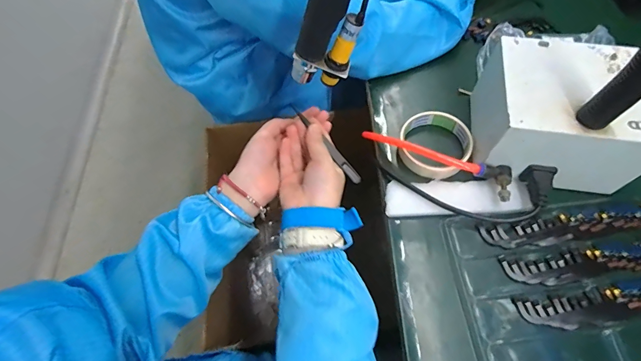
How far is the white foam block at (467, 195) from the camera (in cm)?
41.0
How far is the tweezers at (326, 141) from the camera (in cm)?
39.8
